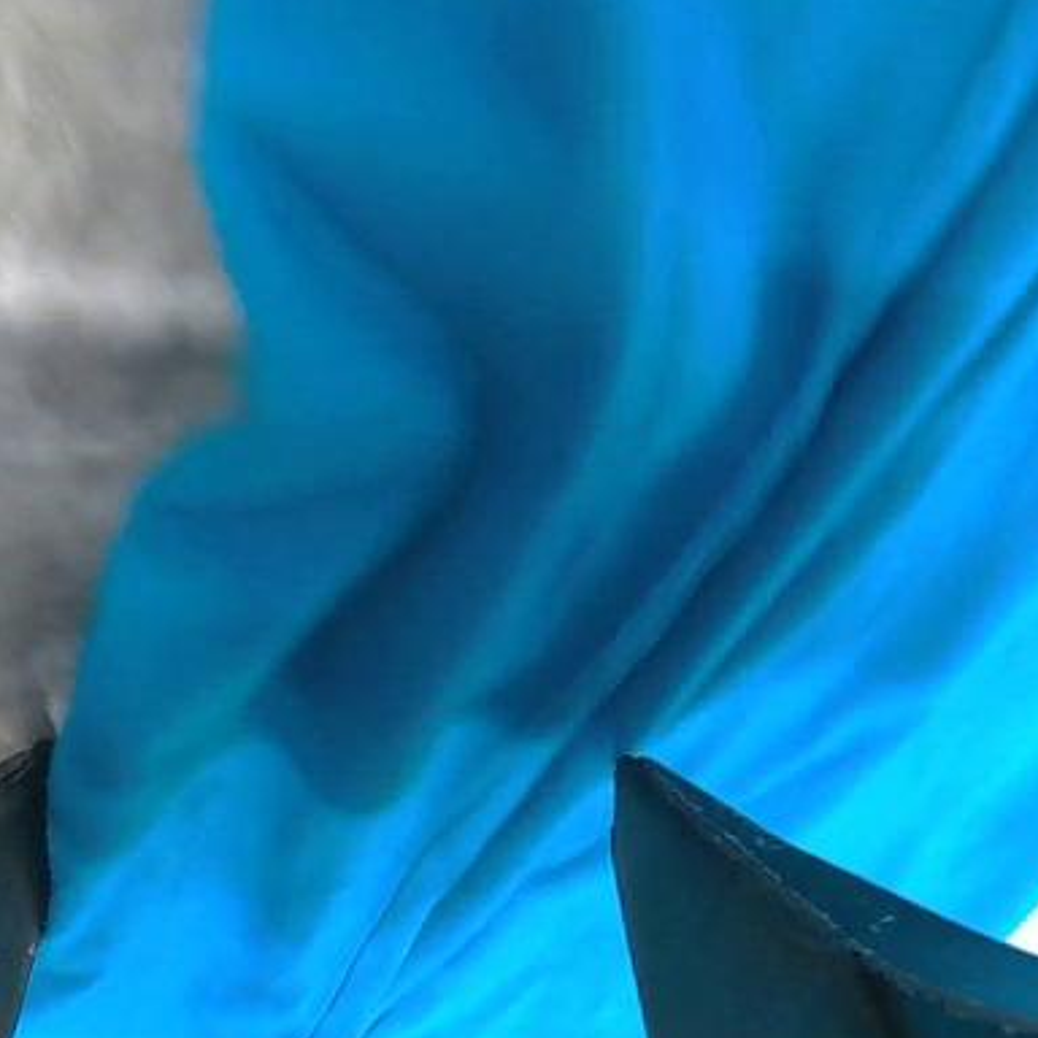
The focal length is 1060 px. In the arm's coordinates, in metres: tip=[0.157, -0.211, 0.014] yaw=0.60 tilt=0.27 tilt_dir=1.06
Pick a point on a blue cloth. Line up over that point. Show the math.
Blue cloth: at (742, 390)
Where the gripper would land: (332, 773)
Error right in the image: about 0.051 m
Error up in the image: about 0.053 m
Image right, in the arm's axes = (cos(yaw), sin(yaw)) = (cos(0.60), sin(0.60)) = (0.825, 0.565)
Image up, in the arm's axes = (-sin(yaw), cos(yaw)) = (-0.565, 0.825)
Move = error right * image right + error up * image up = 0.051 * (0.825, 0.565) + 0.053 * (-0.565, 0.825) = (0.012, 0.073) m
New position = tip + move = (0.157, -0.211) + (0.012, 0.073) = (0.169, -0.138) m
Distance to move = sqrt(0.012^2 + 0.073^2) = 0.074 m
Lined up before the move (within 0.02 m)? 0.074 >= 0.02, so no
